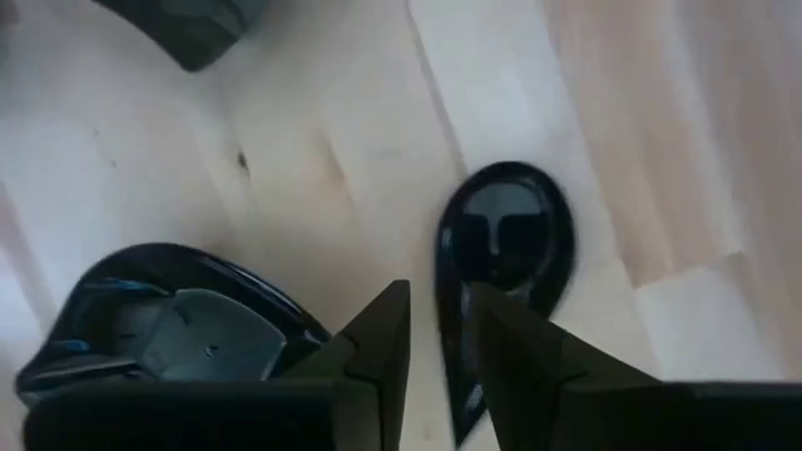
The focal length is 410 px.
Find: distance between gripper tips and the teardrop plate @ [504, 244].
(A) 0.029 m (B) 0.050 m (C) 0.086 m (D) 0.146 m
B
